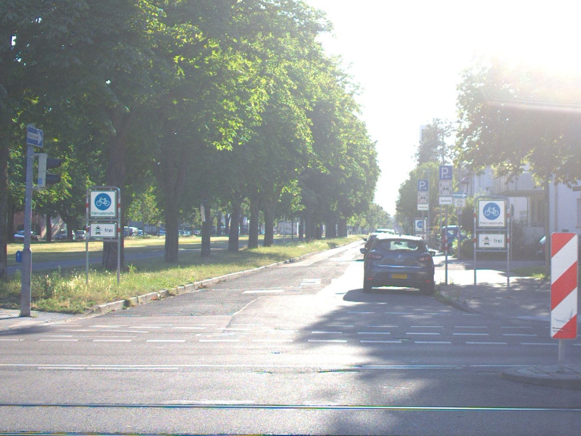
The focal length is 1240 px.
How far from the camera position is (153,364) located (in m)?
13.8

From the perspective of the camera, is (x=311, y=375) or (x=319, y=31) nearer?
(x=311, y=375)

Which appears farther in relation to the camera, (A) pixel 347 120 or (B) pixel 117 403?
(A) pixel 347 120

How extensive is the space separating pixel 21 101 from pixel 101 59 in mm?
1977

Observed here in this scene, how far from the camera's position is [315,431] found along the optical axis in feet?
29.4

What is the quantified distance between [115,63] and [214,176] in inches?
1194

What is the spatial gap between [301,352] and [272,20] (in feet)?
70.7

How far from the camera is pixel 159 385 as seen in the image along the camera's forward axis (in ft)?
37.9

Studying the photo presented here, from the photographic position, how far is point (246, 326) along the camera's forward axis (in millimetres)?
19491

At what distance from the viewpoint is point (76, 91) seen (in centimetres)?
2540

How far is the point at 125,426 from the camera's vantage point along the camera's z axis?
29.9 feet

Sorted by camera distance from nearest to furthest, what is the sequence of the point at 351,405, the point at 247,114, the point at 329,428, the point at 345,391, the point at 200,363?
the point at 329,428, the point at 351,405, the point at 345,391, the point at 200,363, the point at 247,114

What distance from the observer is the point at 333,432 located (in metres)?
9.03

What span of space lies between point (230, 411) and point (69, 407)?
134 cm

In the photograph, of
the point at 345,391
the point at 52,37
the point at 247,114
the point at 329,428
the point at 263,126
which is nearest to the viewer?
the point at 329,428

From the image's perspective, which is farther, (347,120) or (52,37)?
(347,120)

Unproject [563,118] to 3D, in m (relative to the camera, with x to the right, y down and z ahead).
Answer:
(7.43, -2.69, 33.90)

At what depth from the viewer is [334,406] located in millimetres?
10228

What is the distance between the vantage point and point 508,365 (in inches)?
541

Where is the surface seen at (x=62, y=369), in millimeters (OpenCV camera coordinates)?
(-2395, 1581, 13086)

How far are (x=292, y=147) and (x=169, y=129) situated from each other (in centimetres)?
2044

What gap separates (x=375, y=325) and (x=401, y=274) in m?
9.87

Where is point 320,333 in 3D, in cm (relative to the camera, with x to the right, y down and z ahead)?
(44, 167, 1815)
